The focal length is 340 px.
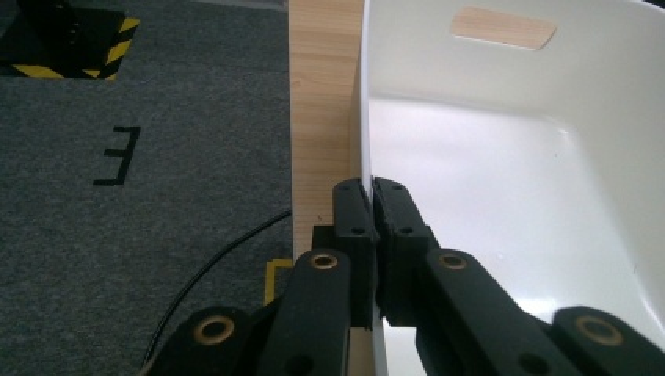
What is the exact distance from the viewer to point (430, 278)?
68mm

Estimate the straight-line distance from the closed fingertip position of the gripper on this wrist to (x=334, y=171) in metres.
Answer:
0.109

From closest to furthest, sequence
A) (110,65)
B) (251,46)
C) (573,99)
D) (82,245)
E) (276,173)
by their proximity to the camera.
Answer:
(573,99), (82,245), (276,173), (110,65), (251,46)

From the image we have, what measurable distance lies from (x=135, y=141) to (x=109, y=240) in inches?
11.52

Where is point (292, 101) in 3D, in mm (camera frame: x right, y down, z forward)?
(-30, -64, 250)

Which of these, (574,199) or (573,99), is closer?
(574,199)

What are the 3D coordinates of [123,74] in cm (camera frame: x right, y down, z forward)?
(-65.8, -35.5, 105.7)

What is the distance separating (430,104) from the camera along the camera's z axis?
0.859ft

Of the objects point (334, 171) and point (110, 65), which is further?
point (110, 65)

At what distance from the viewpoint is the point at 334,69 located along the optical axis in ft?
0.909

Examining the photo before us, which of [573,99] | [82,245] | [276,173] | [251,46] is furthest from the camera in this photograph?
[251,46]

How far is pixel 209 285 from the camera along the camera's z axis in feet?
2.524

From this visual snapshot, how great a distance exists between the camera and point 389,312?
0.079m

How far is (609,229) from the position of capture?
0.719 feet

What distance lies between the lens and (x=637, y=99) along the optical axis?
0.214 m

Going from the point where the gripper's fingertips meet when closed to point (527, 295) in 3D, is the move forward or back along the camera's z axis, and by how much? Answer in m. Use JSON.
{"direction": "forward", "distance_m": 0.078}

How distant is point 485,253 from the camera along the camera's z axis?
19.9 centimetres

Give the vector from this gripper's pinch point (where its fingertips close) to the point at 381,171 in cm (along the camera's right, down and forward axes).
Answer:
(2.2, -1.8, 10.7)

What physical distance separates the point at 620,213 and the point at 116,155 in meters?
1.028

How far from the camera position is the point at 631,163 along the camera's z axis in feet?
0.712

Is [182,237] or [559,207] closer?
[559,207]

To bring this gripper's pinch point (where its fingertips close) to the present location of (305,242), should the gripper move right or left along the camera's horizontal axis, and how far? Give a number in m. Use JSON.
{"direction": "left", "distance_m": 0.025}

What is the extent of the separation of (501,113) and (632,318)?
0.157m

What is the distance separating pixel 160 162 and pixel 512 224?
2.993ft

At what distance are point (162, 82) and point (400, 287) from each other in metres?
1.188

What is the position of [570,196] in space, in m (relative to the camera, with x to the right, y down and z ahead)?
(0.160, 0.006, 0.229)

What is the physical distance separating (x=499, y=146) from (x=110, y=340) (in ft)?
2.604
